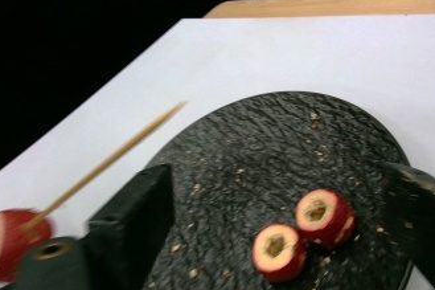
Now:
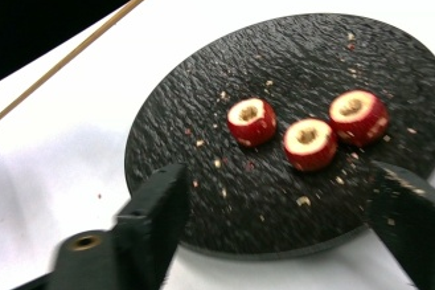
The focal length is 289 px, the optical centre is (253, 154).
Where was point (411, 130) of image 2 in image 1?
[380, 228]
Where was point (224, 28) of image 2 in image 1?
[199, 104]
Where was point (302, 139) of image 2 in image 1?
[270, 250]
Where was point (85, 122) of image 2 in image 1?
[72, 220]
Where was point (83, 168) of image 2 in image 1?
hidden
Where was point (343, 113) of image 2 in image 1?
[308, 216]
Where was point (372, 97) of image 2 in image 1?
[334, 197]
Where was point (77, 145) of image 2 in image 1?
hidden
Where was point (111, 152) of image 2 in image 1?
hidden
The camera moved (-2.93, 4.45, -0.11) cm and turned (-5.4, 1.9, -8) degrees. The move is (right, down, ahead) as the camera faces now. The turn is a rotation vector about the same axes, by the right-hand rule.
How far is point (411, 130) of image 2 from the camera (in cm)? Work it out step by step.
In image 1: (380, 228)
Lens distortion: small
Without the rotation = (380, 228) rotated by (5.4, -1.9, 8) degrees = (357, 214)
Shift in y = 214 - 130 = 84 px
Pixels from centre = 214 - 154 = 60 px
Depth = (focal length × move down - pixels from centre × move ahead) / shift = (289 × 4.45 - 60 × (-0.11)) / 84 = (1286.05 - (-6.6)) / 84 = 1292.65 / 84 = 15.4 cm
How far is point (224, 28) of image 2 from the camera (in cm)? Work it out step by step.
In image 1: (199, 104)
Lens distortion: small
Without the rotation = (199, 104) rotated by (5.4, -1.9, 8) degrees = (197, 67)
Shift in y = 67 - 28 = 39 px
Pixels from centre = 67 - 154 = -87 px
Depth = (focal length × move down - pixels from centre × move ahead) / shift = (289 × 4.45 - (-87) × (-0.11)) / 39 = (1286.05 - 9.57) / 39 = 1276.48 / 39 = 32.7 cm
